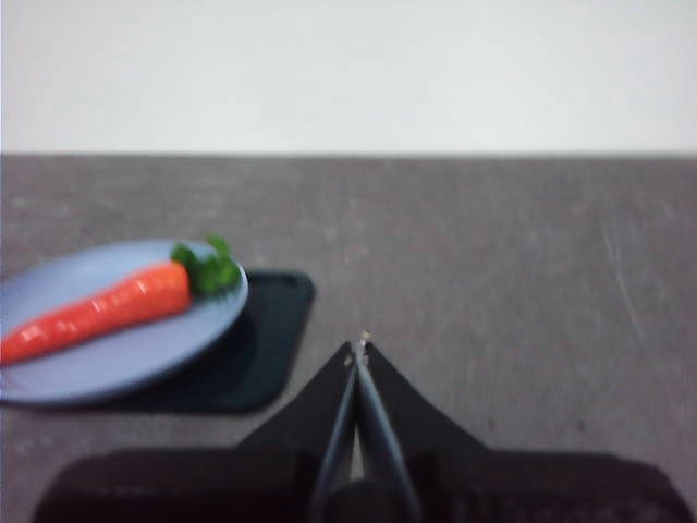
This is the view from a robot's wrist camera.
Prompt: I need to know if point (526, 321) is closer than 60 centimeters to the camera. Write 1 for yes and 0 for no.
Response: 1

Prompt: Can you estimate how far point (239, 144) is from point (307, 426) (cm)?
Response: approx 74.9 centimeters

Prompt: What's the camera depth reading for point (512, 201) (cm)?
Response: Depth: 59.5 centimeters.

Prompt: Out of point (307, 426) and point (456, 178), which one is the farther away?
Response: Point (456, 178) is further.

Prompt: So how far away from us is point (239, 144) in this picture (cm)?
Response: It's roughly 78.1 centimeters from the lens.

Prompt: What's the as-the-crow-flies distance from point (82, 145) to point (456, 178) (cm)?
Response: The distance is about 60.5 centimeters.

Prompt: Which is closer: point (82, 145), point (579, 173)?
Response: Closer: point (579, 173)

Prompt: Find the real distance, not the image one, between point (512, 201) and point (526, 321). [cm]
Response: Best guess: 24.8 centimeters.

